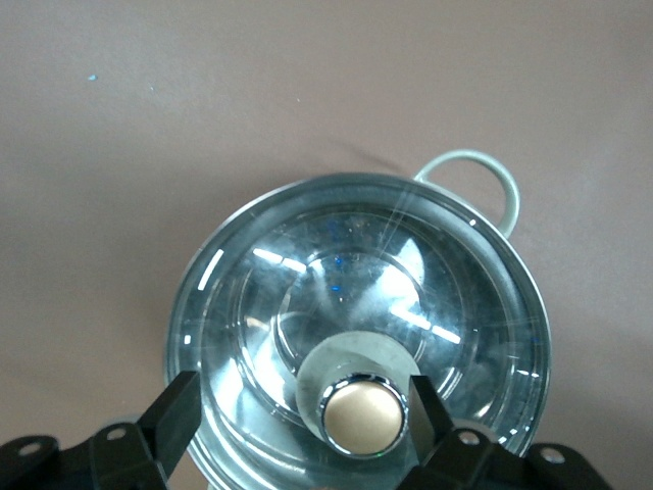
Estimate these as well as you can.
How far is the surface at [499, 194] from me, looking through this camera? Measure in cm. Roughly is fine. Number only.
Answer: 37
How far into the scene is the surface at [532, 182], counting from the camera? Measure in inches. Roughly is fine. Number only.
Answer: 14
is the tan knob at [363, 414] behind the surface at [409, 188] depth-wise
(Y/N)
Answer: N.
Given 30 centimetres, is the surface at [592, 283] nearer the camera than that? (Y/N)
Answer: N.
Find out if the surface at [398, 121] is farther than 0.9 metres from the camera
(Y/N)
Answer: N.
